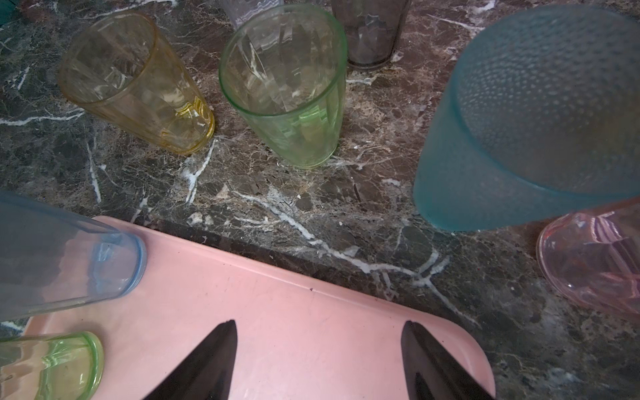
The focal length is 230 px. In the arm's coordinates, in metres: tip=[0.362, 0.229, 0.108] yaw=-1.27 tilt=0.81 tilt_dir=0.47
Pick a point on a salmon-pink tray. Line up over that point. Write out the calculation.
Salmon-pink tray: at (318, 334)
Spot straight below the gripper: (335, 313)
Error right in the picture: about -0.014 m
Error up in the picture: about -0.014 m
Picture right, in the arm's axes = (cos(yaw), sin(yaw)) = (cos(-1.27), sin(-1.27)) = (0.296, -0.955)
Picture up, in the arm's axes = (-sin(yaw), cos(yaw)) = (0.955, 0.296)
Move = error right * picture right + error up * picture up = -0.014 * (0.296, -0.955) + (-0.014) * (0.955, 0.296) = (-0.018, 0.009) m
New position = tip + move = (0.362, 0.229) + (-0.018, 0.009) = (0.344, 0.238) m
Distance to move = sqrt((-0.018)^2 + 0.009^2) = 0.02012 m
Already lined up (within 0.02 m)? 0.02012 >= 0.02, so no
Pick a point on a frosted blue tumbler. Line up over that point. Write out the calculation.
Frosted blue tumbler: at (70, 261)
Spot straight below the gripper: (335, 313)
Error right in the picture: about -0.177 m
Error up in the picture: about 0.036 m
Picture right, in the arm's axes = (cos(yaw), sin(yaw)) = (cos(-1.27), sin(-1.27)) = (0.296, -0.955)
Picture up, in the arm's axes = (-sin(yaw), cos(yaw)) = (0.955, 0.296)
Move = error right * picture right + error up * picture up = -0.177 * (0.296, -0.955) + 0.036 * (0.955, 0.296) = (-0.018, 0.180) m
New position = tip + move = (0.362, 0.229) + (-0.018, 0.180) = (0.344, 0.409) m
Distance to move = sqrt((-0.018)^2 + 0.180^2) = 0.181 m
Already lined up (within 0.02 m)? 0.181 >= 0.02, so no
